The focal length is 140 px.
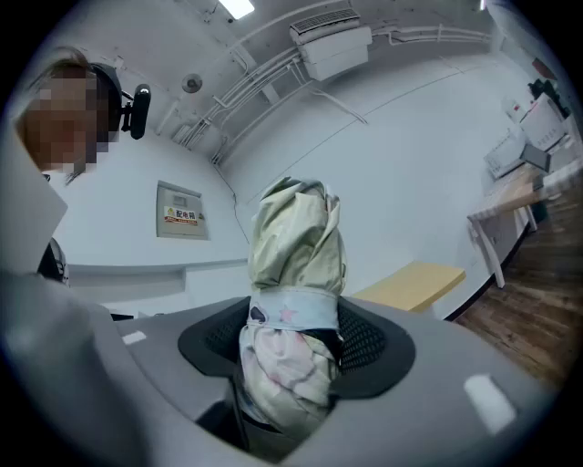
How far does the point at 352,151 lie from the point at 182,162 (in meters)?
1.753

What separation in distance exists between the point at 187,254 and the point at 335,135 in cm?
165.7

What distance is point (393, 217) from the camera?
3.096 ft

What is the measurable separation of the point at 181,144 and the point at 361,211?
82.90 inches

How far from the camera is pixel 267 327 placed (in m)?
0.068

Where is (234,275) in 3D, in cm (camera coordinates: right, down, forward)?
(-49.1, 37.5, 106.8)

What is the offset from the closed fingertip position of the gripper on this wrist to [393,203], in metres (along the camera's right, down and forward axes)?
(0.818, -0.267, 0.839)

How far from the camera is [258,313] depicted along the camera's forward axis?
0.075m

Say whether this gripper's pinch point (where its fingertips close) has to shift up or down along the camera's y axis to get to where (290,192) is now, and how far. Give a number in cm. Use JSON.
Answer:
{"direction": "up", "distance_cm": 8.0}

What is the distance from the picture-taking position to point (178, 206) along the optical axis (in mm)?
930

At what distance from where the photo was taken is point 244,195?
1.569m

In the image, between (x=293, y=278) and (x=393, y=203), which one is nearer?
(x=293, y=278)

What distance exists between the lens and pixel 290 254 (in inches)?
3.23

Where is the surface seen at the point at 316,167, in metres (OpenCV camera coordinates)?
(0.227, -0.609, 1.244)

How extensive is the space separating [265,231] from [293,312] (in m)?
0.055

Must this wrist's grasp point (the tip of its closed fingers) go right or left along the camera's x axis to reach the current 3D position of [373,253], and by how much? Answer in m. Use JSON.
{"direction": "right", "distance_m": 0.649}

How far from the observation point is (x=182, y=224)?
2.938 feet

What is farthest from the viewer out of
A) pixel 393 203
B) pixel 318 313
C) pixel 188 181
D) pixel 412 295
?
pixel 188 181

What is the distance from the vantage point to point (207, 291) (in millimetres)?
806

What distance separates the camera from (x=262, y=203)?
9.8 centimetres

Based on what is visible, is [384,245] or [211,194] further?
[211,194]

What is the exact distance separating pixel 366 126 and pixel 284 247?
1596 mm

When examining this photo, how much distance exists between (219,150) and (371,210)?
1917mm

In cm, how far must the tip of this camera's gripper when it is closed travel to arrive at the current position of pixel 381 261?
111.9

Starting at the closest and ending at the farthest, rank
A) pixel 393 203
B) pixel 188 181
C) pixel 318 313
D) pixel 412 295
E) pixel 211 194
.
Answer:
pixel 318 313
pixel 412 295
pixel 393 203
pixel 188 181
pixel 211 194

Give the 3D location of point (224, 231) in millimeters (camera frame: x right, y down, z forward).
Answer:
(-643, 8, 1205)

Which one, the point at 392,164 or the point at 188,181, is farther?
the point at 188,181
